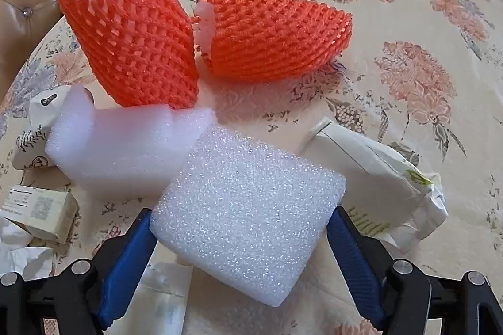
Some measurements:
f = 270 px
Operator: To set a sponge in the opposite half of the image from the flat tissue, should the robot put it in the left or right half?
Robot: right
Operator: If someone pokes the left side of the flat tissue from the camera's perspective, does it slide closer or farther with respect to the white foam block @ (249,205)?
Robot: closer
